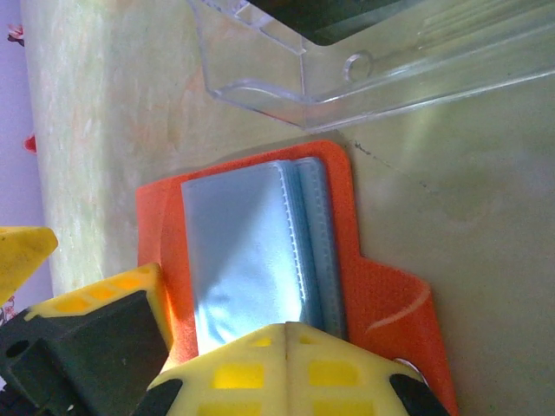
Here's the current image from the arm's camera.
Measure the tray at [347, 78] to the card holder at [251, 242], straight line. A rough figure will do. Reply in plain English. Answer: The direct distance between the tray at [347, 78] and the card holder at [251, 242] works out to 0.05 m.
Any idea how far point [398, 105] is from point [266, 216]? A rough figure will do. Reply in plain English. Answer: The distance separating point [398, 105] and point [266, 216] is roughly 0.05 m.
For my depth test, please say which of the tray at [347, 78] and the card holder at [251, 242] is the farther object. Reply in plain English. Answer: Between the tray at [347, 78] and the card holder at [251, 242], the object deeper in the scene is the card holder.
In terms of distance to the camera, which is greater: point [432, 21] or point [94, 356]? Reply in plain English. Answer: Of point [432, 21] and point [94, 356], the one sitting further away is point [94, 356].
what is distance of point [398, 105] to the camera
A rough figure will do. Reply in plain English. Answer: The depth of point [398, 105] is 0.07 m.
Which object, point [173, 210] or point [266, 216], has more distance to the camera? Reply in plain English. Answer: Out of point [173, 210] and point [266, 216], the one further from the camera is point [173, 210].
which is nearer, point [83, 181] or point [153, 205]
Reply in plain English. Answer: Of point [83, 181] and point [153, 205], nearest the camera position is point [153, 205].
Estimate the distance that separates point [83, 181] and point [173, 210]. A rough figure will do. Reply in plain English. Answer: The distance separating point [83, 181] and point [173, 210] is roughly 0.19 m.
